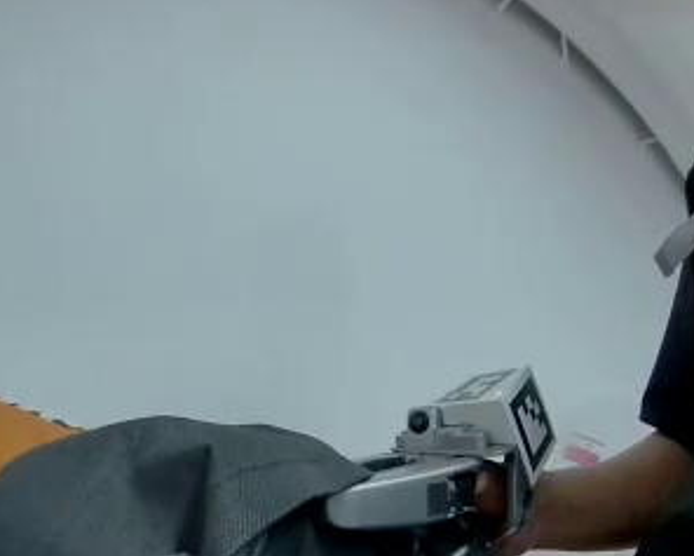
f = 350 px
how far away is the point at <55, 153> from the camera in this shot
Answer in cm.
76.4 centimeters

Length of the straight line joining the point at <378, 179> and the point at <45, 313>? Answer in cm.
100.3 centimeters

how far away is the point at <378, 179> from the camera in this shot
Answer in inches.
43.7 inches

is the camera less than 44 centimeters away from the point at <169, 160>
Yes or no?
no

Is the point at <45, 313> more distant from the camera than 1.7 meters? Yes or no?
no

